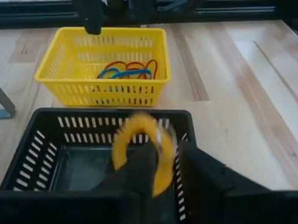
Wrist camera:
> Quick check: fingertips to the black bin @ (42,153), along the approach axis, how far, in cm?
7.8 cm
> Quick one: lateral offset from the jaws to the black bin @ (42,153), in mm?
Left: 117 mm
